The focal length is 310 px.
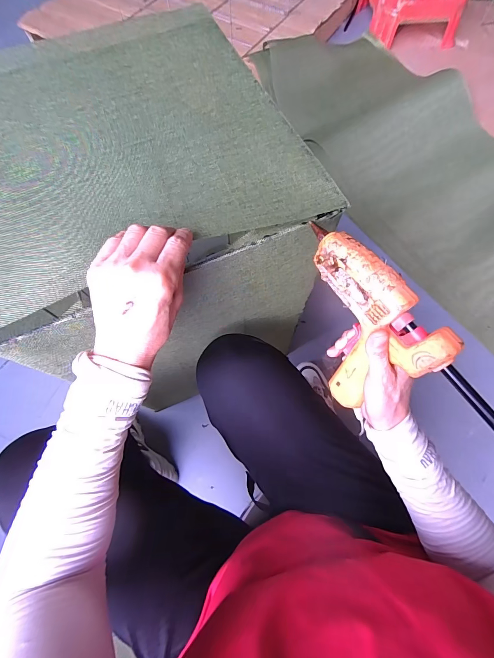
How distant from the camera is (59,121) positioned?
1.289 feet

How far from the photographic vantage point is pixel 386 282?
27.2cm

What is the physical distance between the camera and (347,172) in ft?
3.415

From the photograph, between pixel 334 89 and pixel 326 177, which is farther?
pixel 334 89

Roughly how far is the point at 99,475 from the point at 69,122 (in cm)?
42.3

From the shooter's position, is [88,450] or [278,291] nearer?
[88,450]

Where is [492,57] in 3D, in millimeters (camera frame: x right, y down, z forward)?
(1076, -1188, 1339)

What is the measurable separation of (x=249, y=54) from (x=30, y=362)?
1402mm

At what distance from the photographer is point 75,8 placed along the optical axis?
133.3 cm

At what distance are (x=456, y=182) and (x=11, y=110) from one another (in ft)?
4.099

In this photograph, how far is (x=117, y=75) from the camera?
427 mm

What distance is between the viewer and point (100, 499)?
27.0cm

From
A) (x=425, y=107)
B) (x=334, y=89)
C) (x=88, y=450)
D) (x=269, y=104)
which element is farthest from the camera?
(x=334, y=89)

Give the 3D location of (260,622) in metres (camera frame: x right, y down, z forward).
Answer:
(0.011, 0.235, 0.245)

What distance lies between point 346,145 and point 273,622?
121.3cm

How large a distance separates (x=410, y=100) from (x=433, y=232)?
53.2cm

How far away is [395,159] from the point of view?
1.096m

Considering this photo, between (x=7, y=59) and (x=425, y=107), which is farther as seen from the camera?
(x=425, y=107)

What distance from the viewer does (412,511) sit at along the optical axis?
1.134 ft

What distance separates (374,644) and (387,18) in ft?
6.324

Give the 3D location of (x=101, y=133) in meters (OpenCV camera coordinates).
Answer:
(-0.184, -0.249, 0.388)

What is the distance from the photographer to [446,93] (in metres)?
1.131

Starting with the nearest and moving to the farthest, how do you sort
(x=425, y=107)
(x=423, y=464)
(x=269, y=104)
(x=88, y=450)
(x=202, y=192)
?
(x=88, y=450) < (x=423, y=464) < (x=202, y=192) < (x=269, y=104) < (x=425, y=107)
